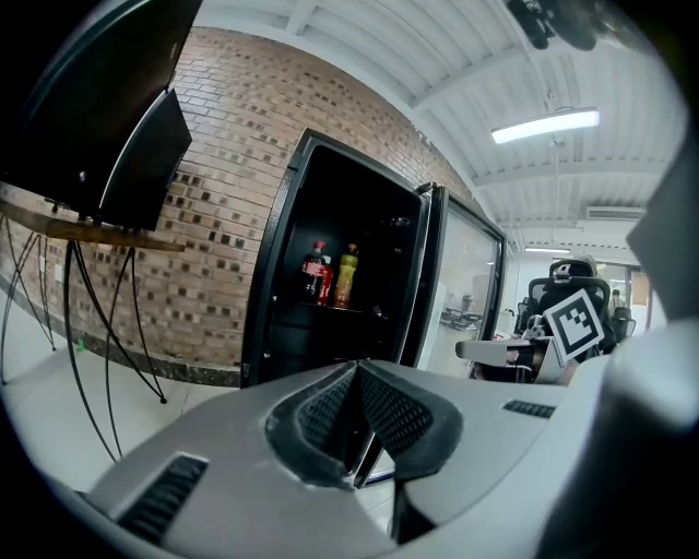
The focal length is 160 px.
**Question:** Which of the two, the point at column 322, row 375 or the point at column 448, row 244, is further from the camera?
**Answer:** The point at column 448, row 244.

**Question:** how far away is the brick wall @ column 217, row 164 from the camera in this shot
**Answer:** 63 cm.

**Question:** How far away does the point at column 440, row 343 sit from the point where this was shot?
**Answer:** 46 cm.

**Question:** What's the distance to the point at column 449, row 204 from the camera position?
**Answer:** 41 cm.

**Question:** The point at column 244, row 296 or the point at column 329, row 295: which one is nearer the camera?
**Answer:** The point at column 329, row 295.

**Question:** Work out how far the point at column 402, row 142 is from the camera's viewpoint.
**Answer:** 128 cm.

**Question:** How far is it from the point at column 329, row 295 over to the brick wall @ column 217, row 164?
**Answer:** 92 cm.

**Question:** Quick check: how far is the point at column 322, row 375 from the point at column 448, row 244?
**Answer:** 48 cm.

